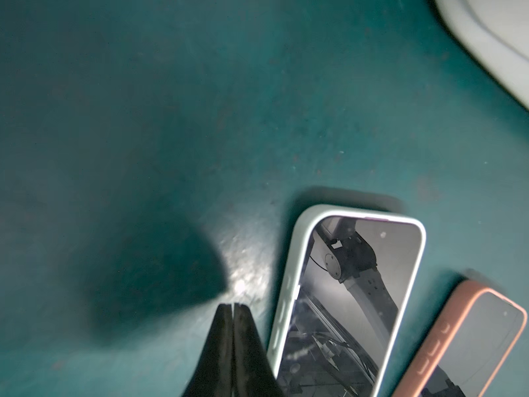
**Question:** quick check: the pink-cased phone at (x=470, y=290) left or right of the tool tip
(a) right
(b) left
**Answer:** a

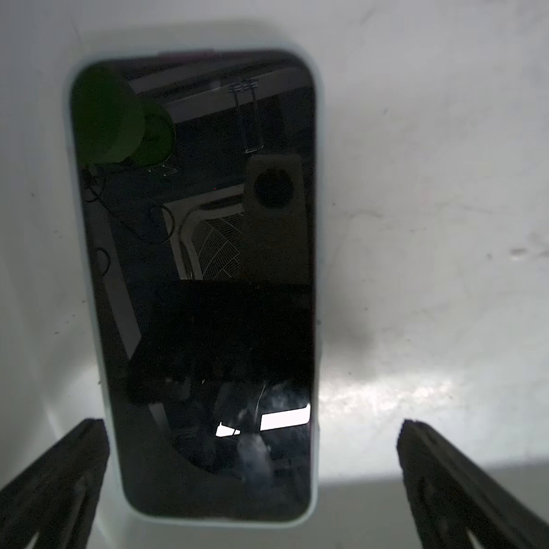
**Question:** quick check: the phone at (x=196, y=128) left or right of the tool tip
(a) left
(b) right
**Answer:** a

